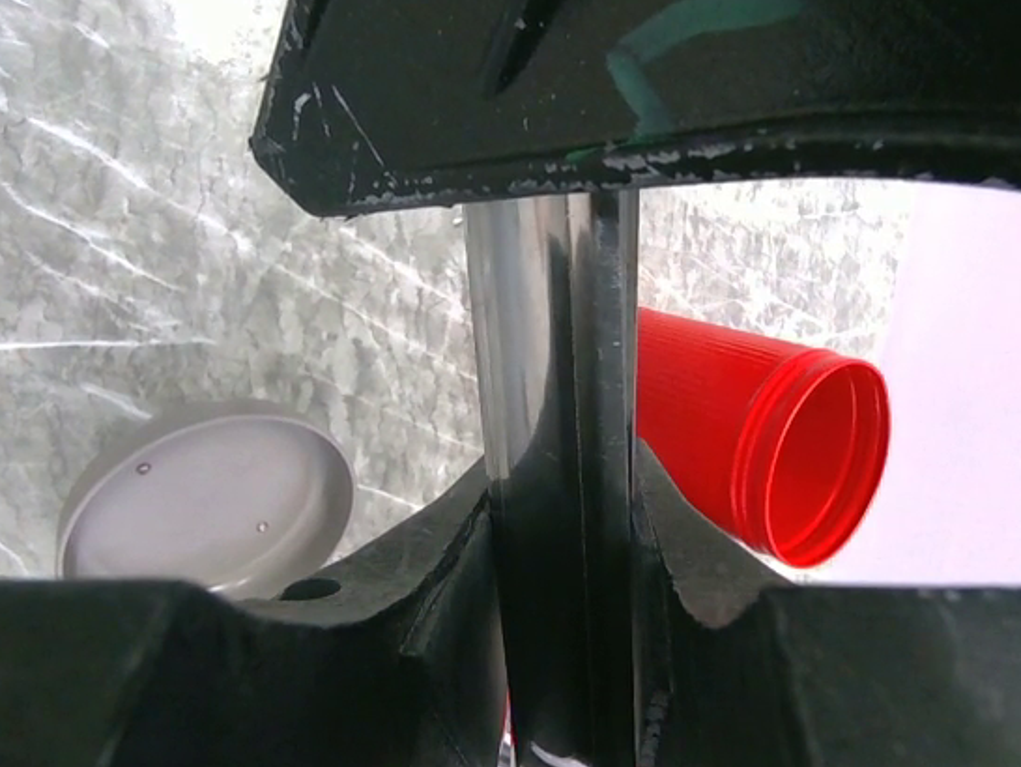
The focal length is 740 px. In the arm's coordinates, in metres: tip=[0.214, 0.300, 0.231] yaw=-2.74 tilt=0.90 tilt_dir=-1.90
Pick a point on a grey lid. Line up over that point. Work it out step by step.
Grey lid: at (227, 494)
Going straight down, the gripper lands at: (257, 302)
Error right in the image: about -0.023 m
Error up in the image: about -0.079 m
Image right, in the arm's axes = (cos(yaw), sin(yaw)) = (cos(-2.74), sin(-2.74)) = (-0.920, -0.391)
Image up, in the arm's axes = (-sin(yaw), cos(yaw)) = (0.391, -0.920)
Move = error right * image right + error up * image up = -0.023 * (-0.920, -0.391) + (-0.079) * (0.391, -0.920) = (-0.010, 0.082) m
Target = tip + move = (0.214, 0.300) + (-0.010, 0.082) = (0.204, 0.382) m
Distance to move = sqrt((-0.010)^2 + 0.082^2) = 0.083 m
Lined up to begin with (within 0.02 m)? 0.083 >= 0.02, so no
